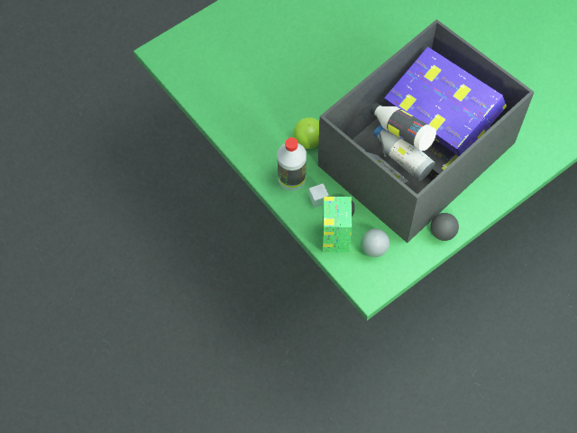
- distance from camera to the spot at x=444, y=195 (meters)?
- 2.18 m.
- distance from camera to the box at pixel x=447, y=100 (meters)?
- 2.20 m.
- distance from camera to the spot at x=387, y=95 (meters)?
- 2.26 m.
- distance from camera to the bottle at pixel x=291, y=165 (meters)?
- 2.18 m.
